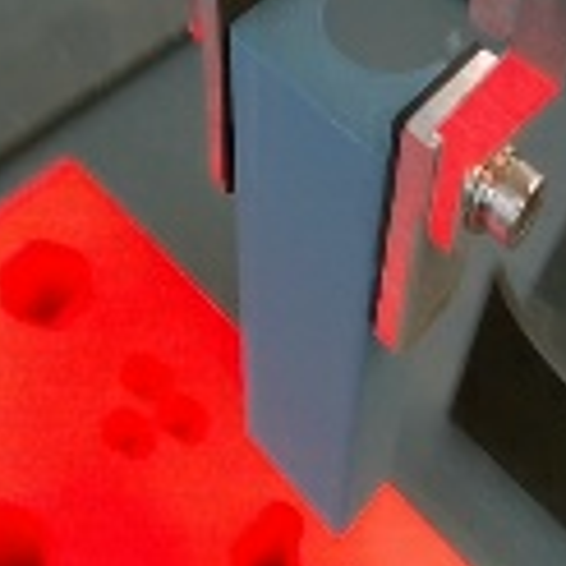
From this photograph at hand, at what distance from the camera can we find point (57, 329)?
0.934 ft

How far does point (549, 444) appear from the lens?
0.974 feet

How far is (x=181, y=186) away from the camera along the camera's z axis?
0.399 meters

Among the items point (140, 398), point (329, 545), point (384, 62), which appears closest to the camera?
point (329, 545)

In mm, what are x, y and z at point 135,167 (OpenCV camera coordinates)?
(-81, -47, 404)

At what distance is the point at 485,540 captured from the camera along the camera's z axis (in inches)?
11.98

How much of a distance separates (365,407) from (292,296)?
0.082 ft

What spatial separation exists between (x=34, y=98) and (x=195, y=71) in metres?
0.097

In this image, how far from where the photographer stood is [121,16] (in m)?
0.440

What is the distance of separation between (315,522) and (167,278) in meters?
0.103

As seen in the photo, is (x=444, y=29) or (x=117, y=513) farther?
(x=444, y=29)

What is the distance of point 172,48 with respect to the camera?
1.517 feet

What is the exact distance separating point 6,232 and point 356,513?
0.196 meters

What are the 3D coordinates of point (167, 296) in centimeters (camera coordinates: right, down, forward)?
(-4.7, 0.5, 29.7)

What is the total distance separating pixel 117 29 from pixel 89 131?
5.4 cm

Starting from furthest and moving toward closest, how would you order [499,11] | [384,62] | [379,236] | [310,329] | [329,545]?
[384,62], [329,545], [310,329], [379,236], [499,11]

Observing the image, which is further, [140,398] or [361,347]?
[140,398]

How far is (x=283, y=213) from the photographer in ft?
0.467

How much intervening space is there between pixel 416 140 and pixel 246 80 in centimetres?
3.6

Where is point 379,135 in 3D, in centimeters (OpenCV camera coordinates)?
(1.6, -1.8, 11.9)

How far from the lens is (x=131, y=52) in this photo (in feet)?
1.460

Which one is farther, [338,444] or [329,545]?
[329,545]

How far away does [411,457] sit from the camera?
323 millimetres
